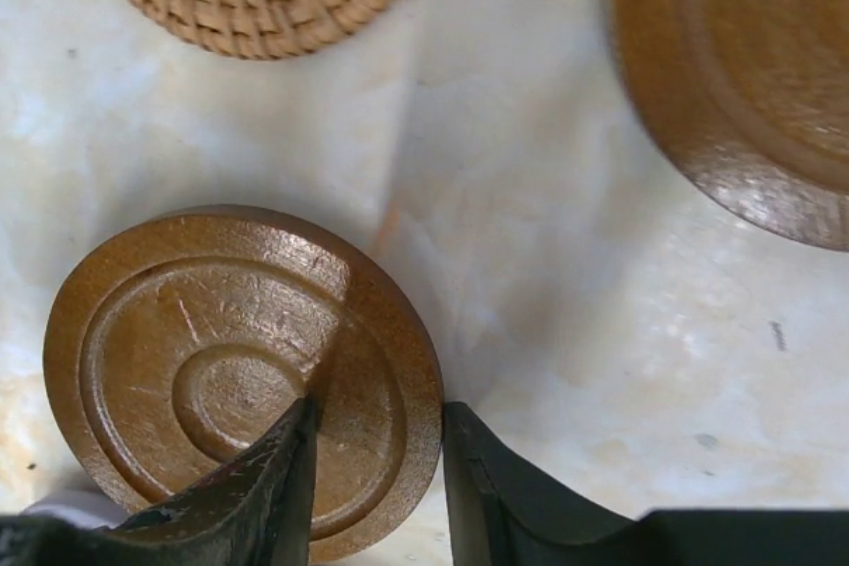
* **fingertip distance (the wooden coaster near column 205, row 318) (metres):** 0.052
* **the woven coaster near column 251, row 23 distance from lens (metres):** 0.115
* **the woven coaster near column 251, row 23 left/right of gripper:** left
